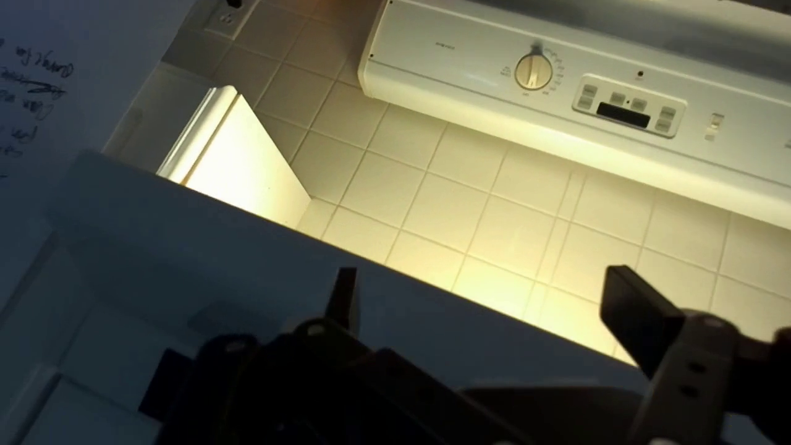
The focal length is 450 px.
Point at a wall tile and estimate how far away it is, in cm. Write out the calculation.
Position in the image: (445, 228)
Edges: (414, 199), (477, 224)
Size in the image = sqrt((477 - 414)^2 + (224 - 199)^2) = 68 px
True size: about 11.6 cm
Distance from the camera = focal length * true size / size in the image = 450 * 11.6 / 68 = 76.8 cm
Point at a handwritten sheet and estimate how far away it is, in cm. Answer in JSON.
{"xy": [34, 117], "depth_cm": 43.9}
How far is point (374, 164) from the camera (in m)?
0.811
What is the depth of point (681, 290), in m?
0.722
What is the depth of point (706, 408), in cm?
8.0
